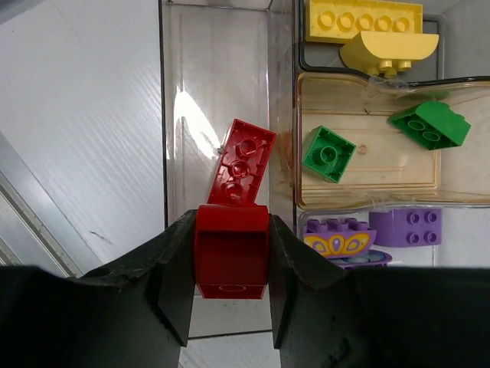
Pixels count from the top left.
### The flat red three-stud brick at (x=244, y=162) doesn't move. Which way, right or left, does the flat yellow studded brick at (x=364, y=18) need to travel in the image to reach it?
left

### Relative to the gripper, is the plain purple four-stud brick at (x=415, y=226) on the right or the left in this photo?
right

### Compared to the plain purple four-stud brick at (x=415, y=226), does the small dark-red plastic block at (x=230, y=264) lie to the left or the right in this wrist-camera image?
left

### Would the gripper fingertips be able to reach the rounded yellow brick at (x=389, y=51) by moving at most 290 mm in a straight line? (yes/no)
yes

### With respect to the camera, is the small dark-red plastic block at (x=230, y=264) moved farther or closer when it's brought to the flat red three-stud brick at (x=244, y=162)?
farther

